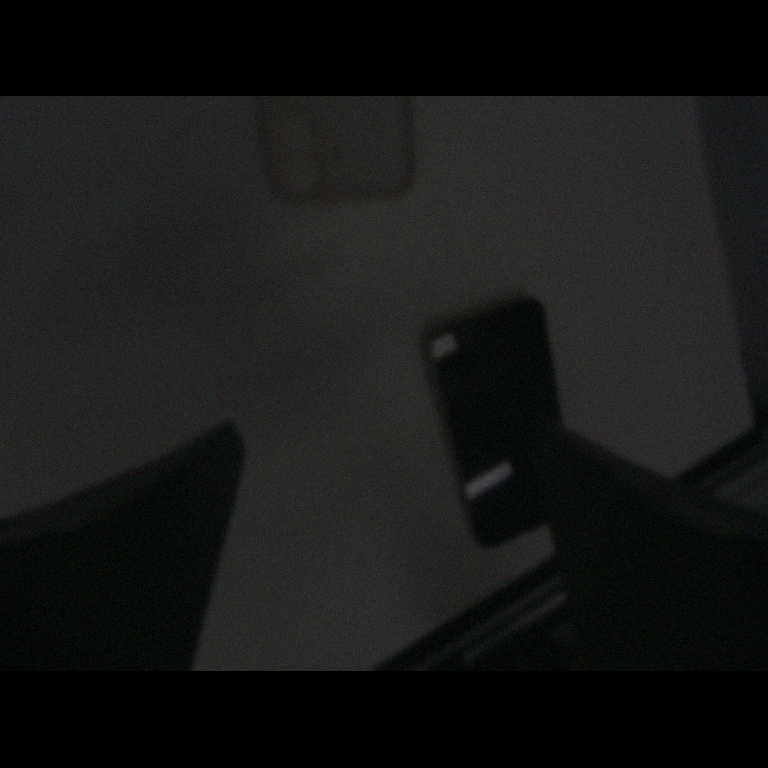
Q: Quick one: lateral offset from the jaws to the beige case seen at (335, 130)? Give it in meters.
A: 0.027 to the left
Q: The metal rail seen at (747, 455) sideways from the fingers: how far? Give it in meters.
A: 0.292 to the right
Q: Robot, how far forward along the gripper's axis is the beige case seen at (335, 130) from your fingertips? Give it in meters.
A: 0.173
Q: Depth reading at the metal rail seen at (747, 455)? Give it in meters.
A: 0.402
